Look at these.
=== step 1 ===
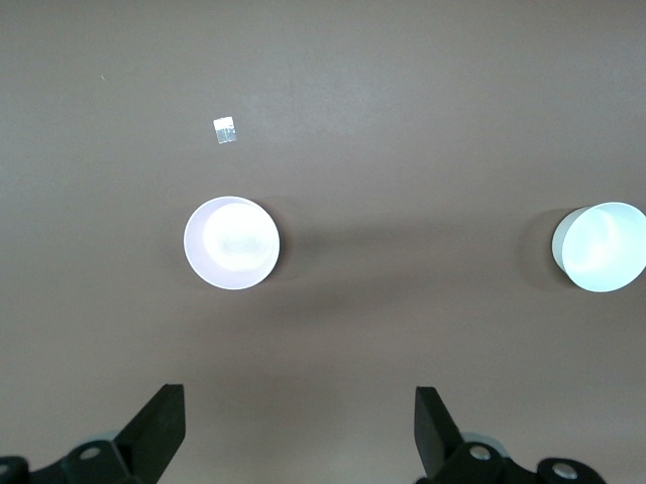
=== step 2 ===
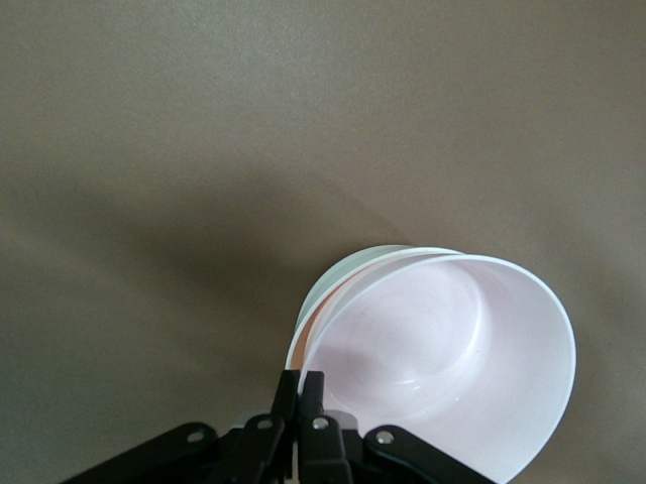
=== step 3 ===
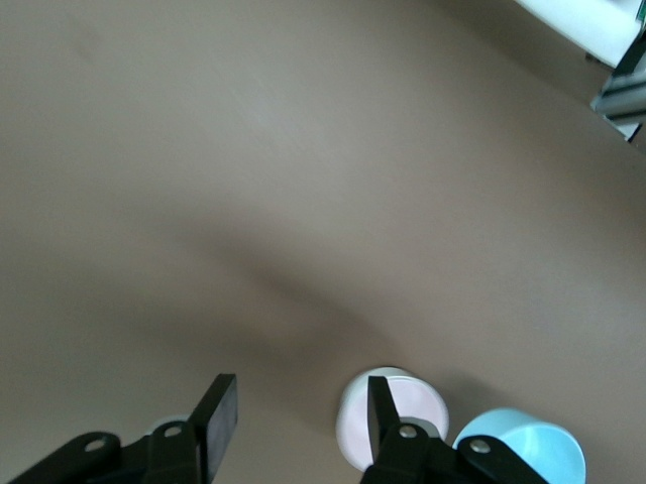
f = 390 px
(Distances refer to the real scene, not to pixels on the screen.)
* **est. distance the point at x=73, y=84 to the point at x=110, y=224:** 5.5 inches.
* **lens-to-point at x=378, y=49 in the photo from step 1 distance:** 18.8 inches.
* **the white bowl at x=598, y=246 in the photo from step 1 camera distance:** 20.9 inches.
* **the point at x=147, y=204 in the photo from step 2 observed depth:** 7.0 inches.
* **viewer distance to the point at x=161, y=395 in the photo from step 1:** 5.4 inches.
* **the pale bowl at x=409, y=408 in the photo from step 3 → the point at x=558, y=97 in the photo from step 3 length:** 15.8 inches.
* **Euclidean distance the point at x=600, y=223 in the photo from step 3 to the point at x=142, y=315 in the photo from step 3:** 21.7 inches.
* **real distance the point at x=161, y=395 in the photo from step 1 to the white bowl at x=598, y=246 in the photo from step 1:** 23.0 inches.
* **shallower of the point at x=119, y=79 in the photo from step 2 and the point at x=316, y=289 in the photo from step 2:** The point at x=119, y=79 in the photo from step 2.
